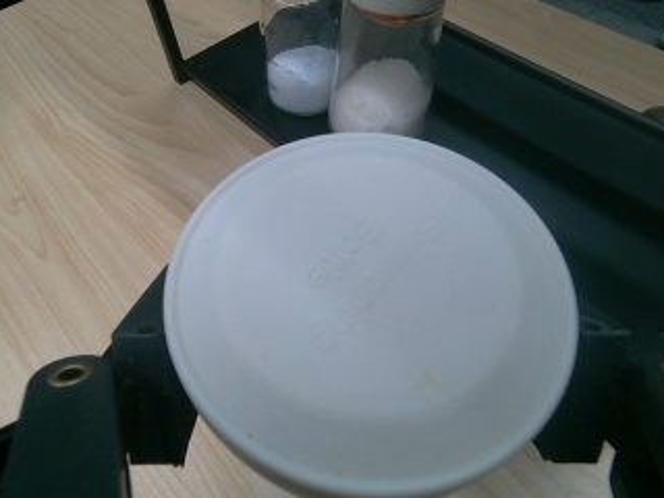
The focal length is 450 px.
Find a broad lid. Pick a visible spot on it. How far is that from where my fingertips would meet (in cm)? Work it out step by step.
Where the fingertips would meet: at (336, 276), depth ≈ 11.2 cm
Broad lid: at (370, 312), depth ≈ 7.1 cm
Forward = object depth - fingertip depth = 7.1 - 11.2 = -4.1 cm
Right of the fingertips ≈ 0.2 cm
Down from the fingertips ≈ 0.3 cm
Total distance = √(forward² + right² + down²) = √((-4.1)² + 0.2² + 0.3²) = 4.1 cm
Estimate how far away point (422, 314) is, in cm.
7.1
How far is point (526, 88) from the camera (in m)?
0.336
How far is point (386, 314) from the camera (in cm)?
7.1
